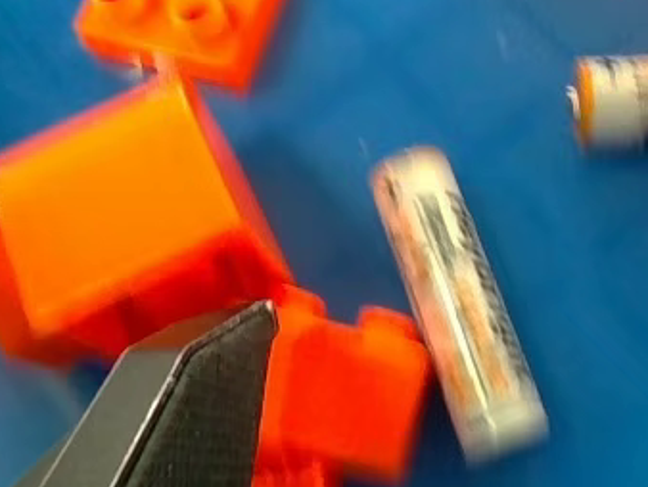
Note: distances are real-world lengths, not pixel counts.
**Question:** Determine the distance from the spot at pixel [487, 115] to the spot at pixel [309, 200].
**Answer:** Around 1.4 inches

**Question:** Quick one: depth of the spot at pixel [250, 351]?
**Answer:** Around 3.7 inches

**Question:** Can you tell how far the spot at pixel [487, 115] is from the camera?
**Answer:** Around 5.5 inches

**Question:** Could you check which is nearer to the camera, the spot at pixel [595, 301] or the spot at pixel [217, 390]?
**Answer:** The spot at pixel [217, 390]

